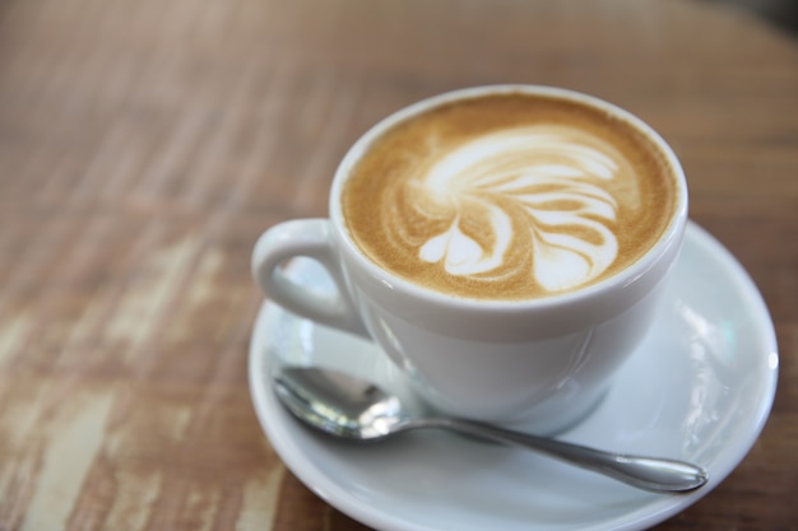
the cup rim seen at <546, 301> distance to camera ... 31.3 cm
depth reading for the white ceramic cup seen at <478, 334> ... 31.9 cm
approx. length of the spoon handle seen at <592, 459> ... 7.1 cm
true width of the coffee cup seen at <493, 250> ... 8.9 cm
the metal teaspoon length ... 11.9 cm
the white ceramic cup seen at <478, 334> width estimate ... 10.2 cm
